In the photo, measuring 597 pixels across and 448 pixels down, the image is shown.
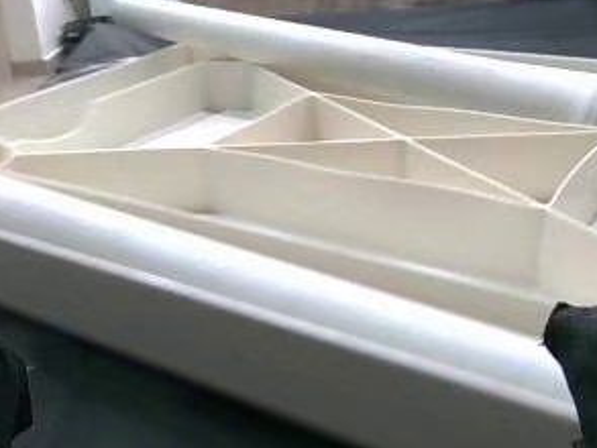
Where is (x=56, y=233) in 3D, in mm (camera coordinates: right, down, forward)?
(-80, 3, 271)

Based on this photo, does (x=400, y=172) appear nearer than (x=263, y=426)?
No

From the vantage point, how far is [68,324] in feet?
0.890

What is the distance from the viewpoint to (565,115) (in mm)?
392

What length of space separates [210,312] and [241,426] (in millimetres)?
39

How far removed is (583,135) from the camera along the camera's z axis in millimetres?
356

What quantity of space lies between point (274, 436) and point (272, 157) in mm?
137

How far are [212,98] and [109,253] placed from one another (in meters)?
0.274

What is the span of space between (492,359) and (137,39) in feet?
1.464

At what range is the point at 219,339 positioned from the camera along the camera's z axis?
23.1cm

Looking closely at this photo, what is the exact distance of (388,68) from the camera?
17.53 inches

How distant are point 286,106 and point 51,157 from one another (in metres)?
0.127

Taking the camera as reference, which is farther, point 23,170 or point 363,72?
point 363,72

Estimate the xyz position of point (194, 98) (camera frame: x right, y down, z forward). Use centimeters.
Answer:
(-6.3, -7.7, 51.4)

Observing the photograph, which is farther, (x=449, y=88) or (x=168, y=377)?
(x=449, y=88)

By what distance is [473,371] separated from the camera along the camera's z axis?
190 mm

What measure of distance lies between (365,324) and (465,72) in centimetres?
24.5

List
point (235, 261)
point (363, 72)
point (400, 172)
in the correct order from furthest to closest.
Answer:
point (363, 72) > point (400, 172) > point (235, 261)

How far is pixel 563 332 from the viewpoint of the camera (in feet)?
0.345

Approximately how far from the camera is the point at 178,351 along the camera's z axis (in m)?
0.243

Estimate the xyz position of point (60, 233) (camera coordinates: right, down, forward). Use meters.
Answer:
(-0.078, 0.003, 0.270)

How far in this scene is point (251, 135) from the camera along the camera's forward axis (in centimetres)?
40.5

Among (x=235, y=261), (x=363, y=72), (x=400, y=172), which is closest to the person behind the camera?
(x=235, y=261)
